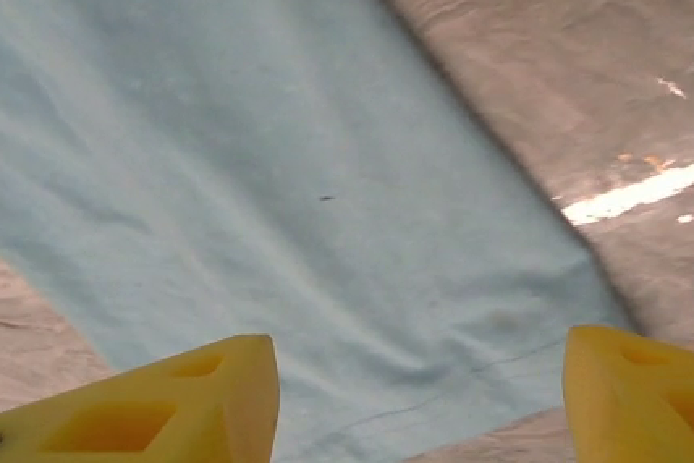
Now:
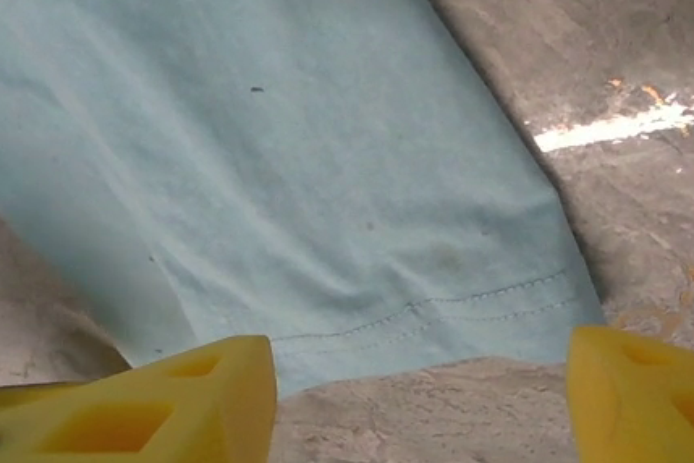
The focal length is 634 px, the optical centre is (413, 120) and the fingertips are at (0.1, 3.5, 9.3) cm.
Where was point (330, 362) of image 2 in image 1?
[407, 437]
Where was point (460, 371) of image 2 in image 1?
[524, 431]
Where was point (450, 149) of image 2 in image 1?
[496, 228]
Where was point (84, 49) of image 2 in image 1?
[176, 182]
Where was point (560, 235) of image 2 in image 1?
[598, 289]
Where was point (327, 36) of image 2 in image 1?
[385, 147]
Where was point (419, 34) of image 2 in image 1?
[462, 137]
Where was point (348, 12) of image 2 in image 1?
[401, 126]
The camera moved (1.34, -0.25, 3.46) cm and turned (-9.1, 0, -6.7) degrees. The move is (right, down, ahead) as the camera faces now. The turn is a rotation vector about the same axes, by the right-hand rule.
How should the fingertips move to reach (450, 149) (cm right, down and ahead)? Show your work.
In image 1: (496, 228)
Lens distortion: small
Corrected for the turn = (496, 228) rotated by (9.1, 0, 6.7) degrees = (488, 135)
Disparity in x = 488 − 450 = 38 px
Pixels from centre = 488 − 413 = 75 px
Depth = (focal length × move right − pixels from centre × move ahead) / disparity = (634 × 1.34 − 75 × 3.46) / 38 = (849.56 − 259.5) / 38 = 590.06 / 38 = 15.5 cm
Right of the camera = (x − centre x) × depth / focal length = (450 − 413) × 15.5 / 634 = 0.9 cm
Down from the camera = (y − centre y) × depth / focal length = (149 − 120) × 15.5 / 634 = 0.7 cm
Offset = (right, down, depth) − fingertips = (0.9, 0.7, 15.5) − (0.1, 3.5, 9.3) = (0.8, -2.8, 6.2) cm
If I closed now, would that point be between the fingertips? no
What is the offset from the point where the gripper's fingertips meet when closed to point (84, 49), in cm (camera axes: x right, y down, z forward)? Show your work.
In image 1: (176, 182)
Lens distortion: small
Corrected for the turn = (176, 182) rotated by (9.1, 0, 6.7) degrees = (176, 53)
Disparity in x = 176 − 84 = 92 px
Pixels from centre = 176 − 413 = -237 px
Depth = (focal length × move right − pixels from centre × move ahead) / disparity = (634 × 1.34 − (-237) × 3.46) / 92 = (849.56 − (-820.02)) / 92 = 1669.58 / 92 = 18.1 cm
Right of the camera = (x − centre x) × depth / focal length = (84 − 413) × 18.1 / 634 = -9.4 cm
Down from the camera = (y − centre y) × depth / focal length = (49 − 120) × 18.1 / 634 = -2.0 cm
Offset = (right, down, depth) − fingertips = (-9.4, -2.0, 18.1) − (0.1, 3.5, 9.3) = (-9.5, -5.5, 8.8) cm
If I closed now, would that point be between the fingertips? no
